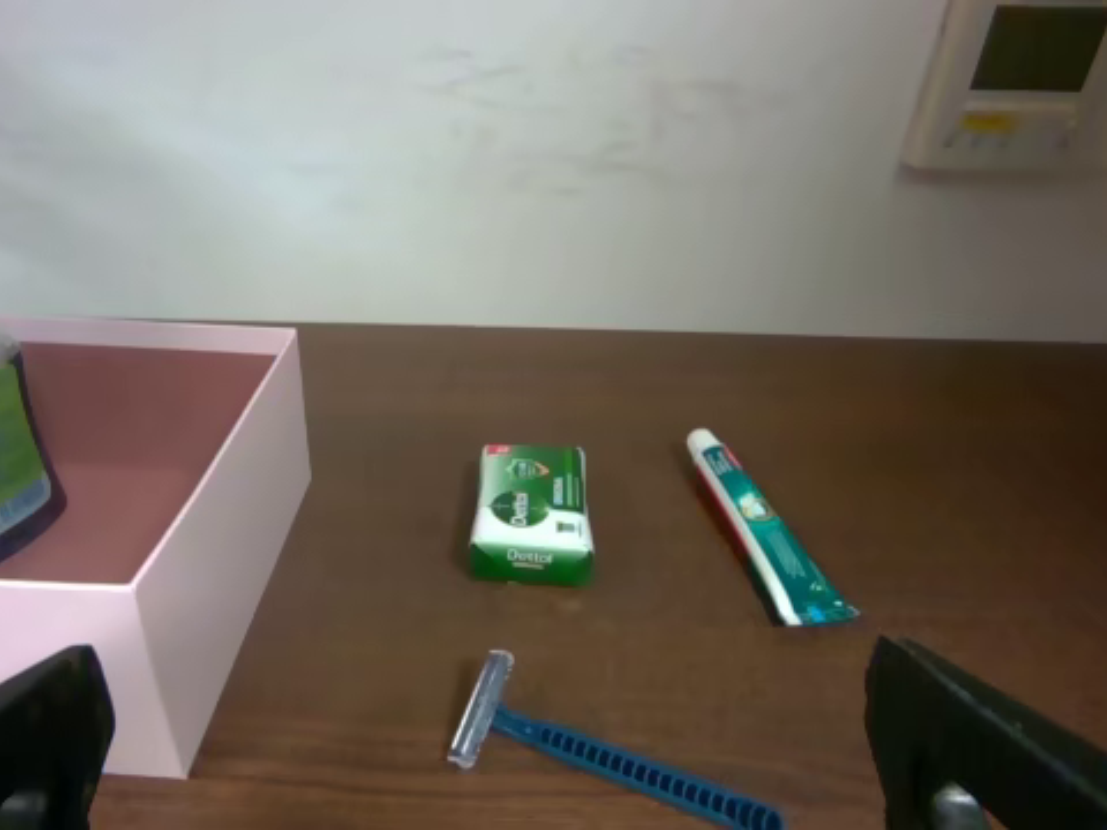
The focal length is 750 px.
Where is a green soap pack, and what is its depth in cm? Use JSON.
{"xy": [529, 533], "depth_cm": 34.7}
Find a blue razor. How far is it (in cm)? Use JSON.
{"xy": [584, 752], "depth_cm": 27.1}
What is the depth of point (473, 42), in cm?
52.2
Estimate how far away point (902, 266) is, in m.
0.60
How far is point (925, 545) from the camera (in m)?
0.39
